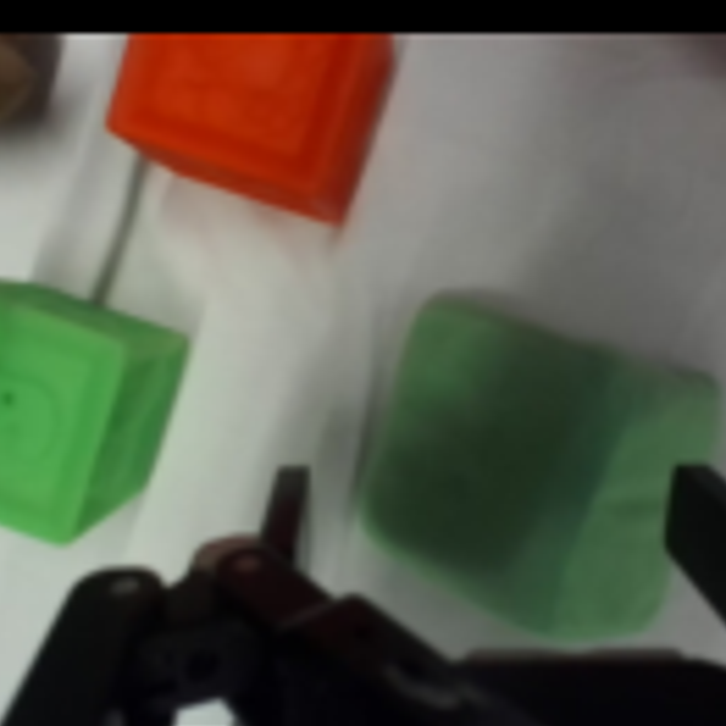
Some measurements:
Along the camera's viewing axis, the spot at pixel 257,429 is 0.220 metres out.
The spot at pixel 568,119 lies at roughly 0.208 metres from the camera.
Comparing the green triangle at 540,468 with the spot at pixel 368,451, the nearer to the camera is the green triangle at 540,468.
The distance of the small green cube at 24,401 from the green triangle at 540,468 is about 0.134 metres.
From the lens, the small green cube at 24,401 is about 0.173 metres away.
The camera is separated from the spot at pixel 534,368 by 0.175 metres.
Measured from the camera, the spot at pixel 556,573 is 0.173 metres away.
